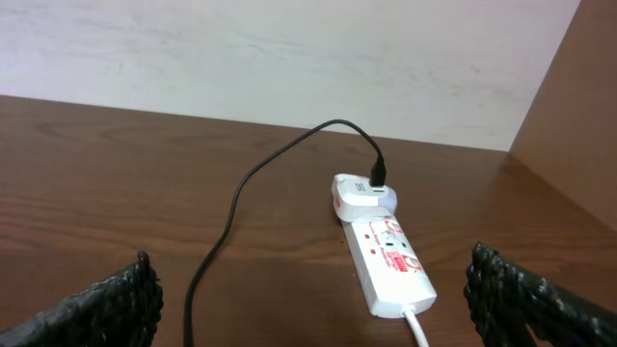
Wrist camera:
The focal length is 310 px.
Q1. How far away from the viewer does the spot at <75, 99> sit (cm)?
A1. That's 55.6 cm.

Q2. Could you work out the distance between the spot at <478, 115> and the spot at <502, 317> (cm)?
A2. About 66.4 cm.

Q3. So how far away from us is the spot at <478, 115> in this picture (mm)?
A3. It's roughly 641 mm from the lens.

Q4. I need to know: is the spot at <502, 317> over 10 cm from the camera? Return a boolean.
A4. false

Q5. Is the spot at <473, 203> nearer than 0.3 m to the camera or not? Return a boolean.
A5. false

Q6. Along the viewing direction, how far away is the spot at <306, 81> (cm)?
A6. Approximately 57.6 cm.

